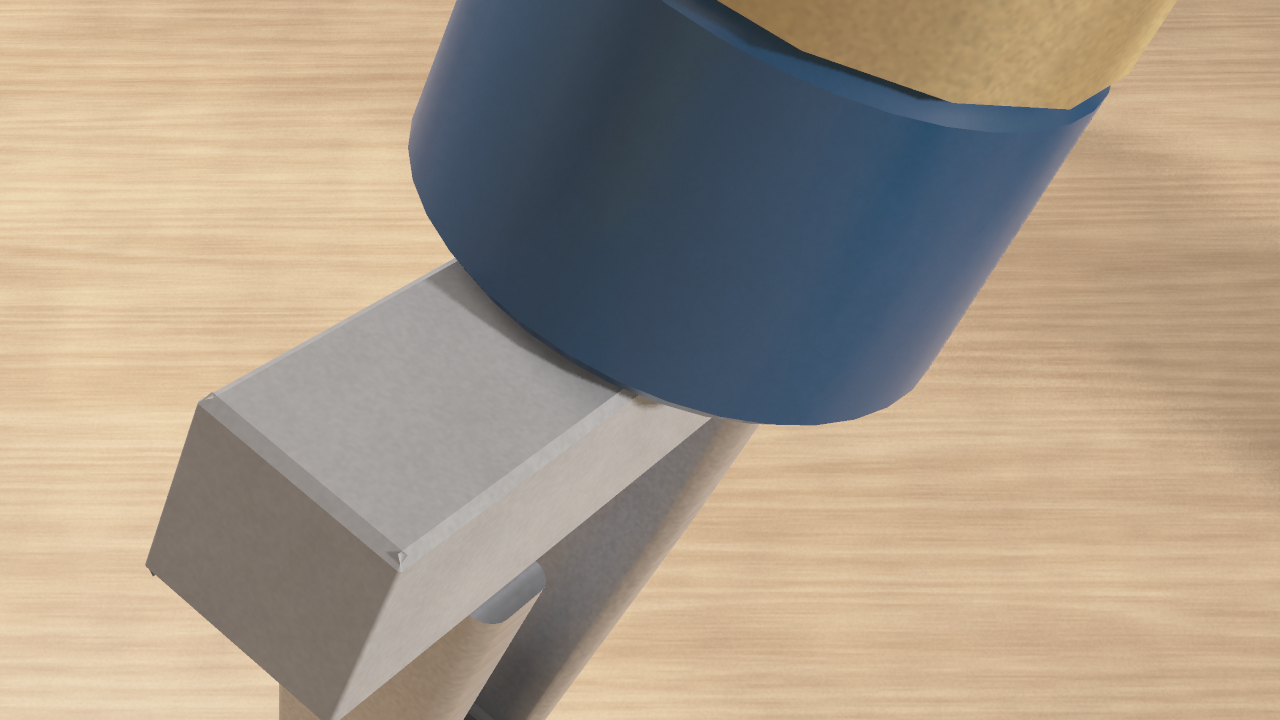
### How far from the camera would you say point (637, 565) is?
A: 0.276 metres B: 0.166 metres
A

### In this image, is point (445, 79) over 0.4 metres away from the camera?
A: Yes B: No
B

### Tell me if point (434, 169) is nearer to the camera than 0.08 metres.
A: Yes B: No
B

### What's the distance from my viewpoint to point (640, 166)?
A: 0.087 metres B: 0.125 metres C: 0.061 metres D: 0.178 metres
D

